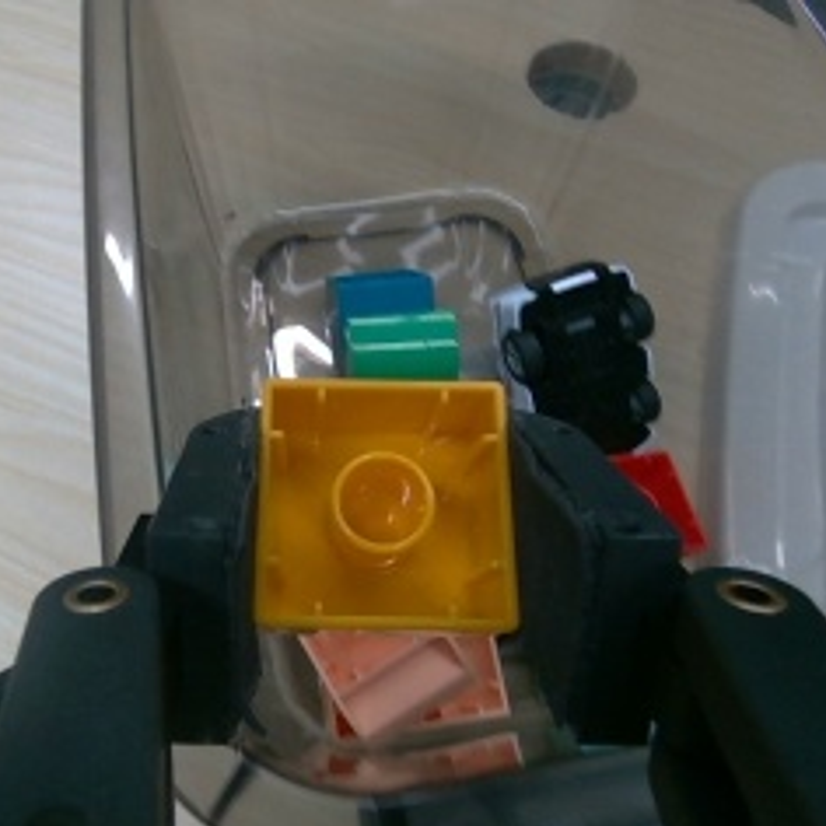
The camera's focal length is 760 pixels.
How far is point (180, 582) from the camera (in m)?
0.074
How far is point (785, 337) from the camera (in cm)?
27.1
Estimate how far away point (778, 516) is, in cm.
24.5
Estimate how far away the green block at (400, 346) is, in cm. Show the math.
Actual span ≈ 3.3 cm
Endpoints: (348, 346), (456, 346)
Span in the image = 456 - 348 = 108 px
Distance from the camera = focal length × actual span / span in the image = 760 × 3.3 / 108 = 23.2 cm
